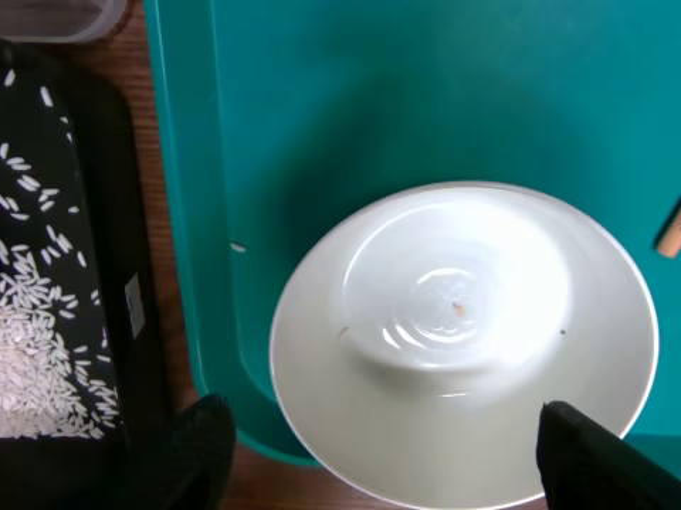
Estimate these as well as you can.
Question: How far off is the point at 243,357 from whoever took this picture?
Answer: It's 20.6 cm away.

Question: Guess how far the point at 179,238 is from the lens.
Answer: The depth is 17.3 cm.

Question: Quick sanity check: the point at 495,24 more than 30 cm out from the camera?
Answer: no

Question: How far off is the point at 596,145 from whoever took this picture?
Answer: About 15.3 cm.

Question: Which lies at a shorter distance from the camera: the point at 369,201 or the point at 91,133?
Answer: The nearer one is the point at 91,133.

